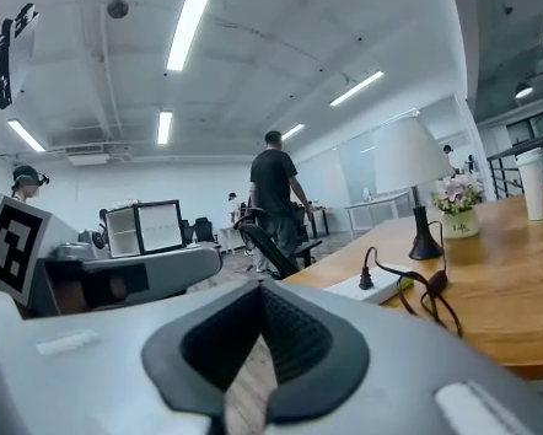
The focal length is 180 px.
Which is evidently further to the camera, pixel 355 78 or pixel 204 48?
pixel 355 78

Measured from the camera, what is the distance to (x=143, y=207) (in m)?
1.377

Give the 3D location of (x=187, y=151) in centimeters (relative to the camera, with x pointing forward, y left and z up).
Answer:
(458.8, 232.4, 177.3)

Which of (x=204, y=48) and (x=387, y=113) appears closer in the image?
(x=204, y=48)

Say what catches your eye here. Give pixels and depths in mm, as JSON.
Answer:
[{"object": "lamp", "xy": [412, 156], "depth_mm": 347}, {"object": "strip", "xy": [360, 288], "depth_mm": 337}]

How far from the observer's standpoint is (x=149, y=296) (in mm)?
109

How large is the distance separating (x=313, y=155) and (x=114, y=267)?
226.80 inches

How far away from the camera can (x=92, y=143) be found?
2.675 metres

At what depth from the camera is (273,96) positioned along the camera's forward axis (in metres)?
3.843

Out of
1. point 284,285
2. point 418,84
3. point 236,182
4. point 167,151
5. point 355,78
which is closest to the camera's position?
point 284,285

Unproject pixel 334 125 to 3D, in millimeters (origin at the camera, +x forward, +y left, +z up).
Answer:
(4651, -1803, 2505)

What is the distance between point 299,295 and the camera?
0.093 meters

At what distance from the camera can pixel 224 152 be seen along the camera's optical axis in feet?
16.965

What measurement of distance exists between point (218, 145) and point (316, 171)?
3049mm

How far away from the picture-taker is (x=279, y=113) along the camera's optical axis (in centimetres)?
470.7

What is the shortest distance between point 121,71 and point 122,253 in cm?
290.7

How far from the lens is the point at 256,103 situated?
401.8 cm

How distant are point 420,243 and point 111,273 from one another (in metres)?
0.597
